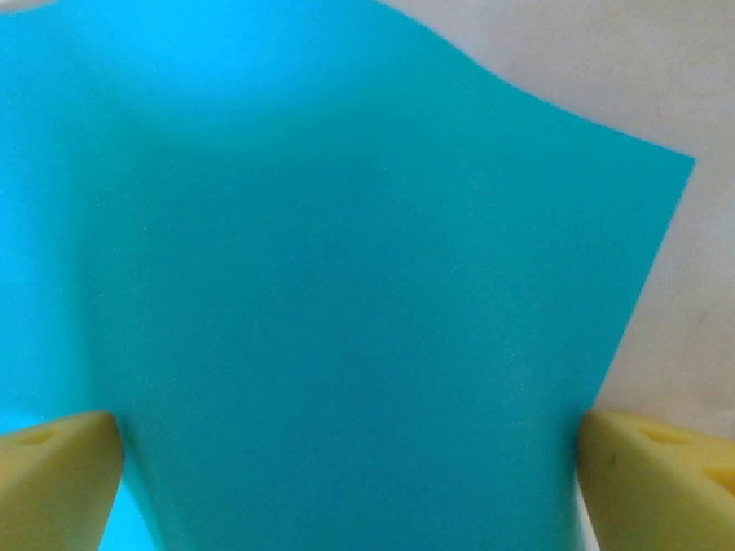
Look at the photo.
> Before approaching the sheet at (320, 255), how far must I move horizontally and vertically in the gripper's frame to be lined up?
To center the sheet at (320, 255) on the tool axis, the gripper moves 5 mm to the left and 30 mm up.
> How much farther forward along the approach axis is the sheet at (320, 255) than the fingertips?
The forward distance from the fingertips along the approach axis to the sheet at (320, 255) is 15 mm.
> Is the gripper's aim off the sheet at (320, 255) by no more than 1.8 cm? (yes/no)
No.
